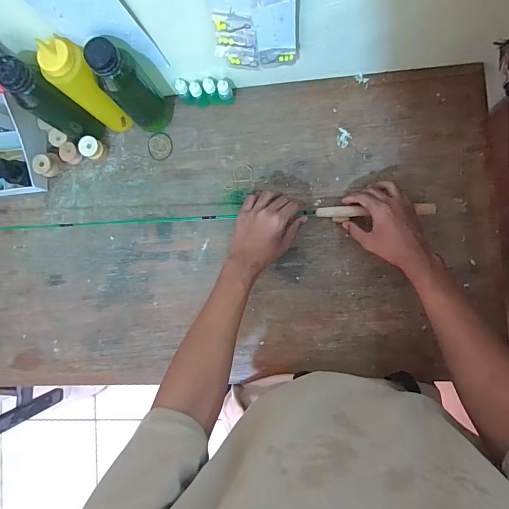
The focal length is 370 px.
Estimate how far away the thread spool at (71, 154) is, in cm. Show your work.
Edge pixels: (62, 143), (76, 164)
Real size ≈ 4.5 cm
Apparent size = √((76 - 62)² + (164 - 143)²) = 25 px
Depth = focal length × real size / apparent size = 370 × 4.5 / 25 = 66.6 cm
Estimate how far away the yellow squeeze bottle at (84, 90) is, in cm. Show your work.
Edge pixels: (36, 45), (132, 121)
Real size ≈ 18.5 cm
Apparent size = √((132 - 36)² + (121 - 45)²) = 122 px
Depth = focal length × real size / apparent size = 370 × 18.5 / 122 = 56.1 cm
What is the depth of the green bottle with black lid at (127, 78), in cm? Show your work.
Edge pixels: (90, 40), (164, 129)
Real size ≈ 17.4 cm
Apparent size = √((164 - 90)² + (129 - 40)²) = 116 px
Depth = focal length × real size / apparent size = 370 × 17.4 / 116 = 55.5 cm
